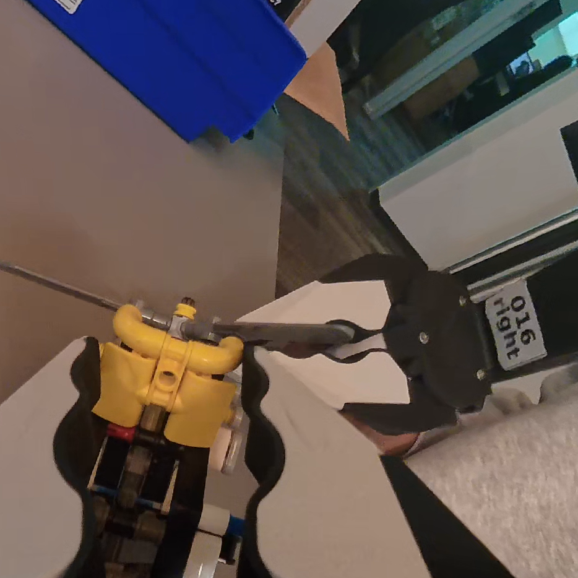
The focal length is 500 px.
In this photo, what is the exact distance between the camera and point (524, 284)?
0.273 m

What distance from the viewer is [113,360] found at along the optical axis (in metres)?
0.131

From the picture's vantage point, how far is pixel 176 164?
0.374m

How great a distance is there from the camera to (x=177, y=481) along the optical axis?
0.129 meters

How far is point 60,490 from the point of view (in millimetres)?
72

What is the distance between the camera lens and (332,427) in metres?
0.101
